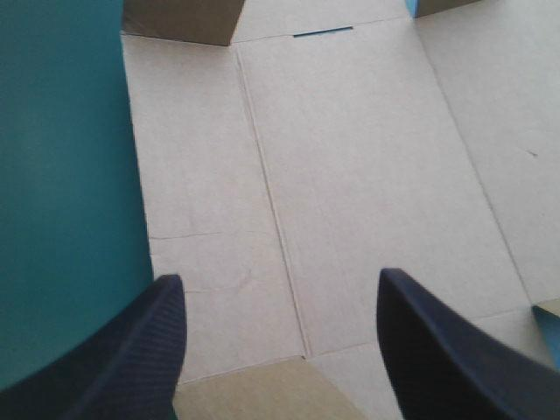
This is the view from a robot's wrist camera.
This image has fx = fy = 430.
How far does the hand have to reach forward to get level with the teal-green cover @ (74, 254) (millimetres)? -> I'd say 186 mm.
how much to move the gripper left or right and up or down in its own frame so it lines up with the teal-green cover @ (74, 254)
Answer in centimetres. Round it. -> Shift 15 cm to the left and 9 cm down.
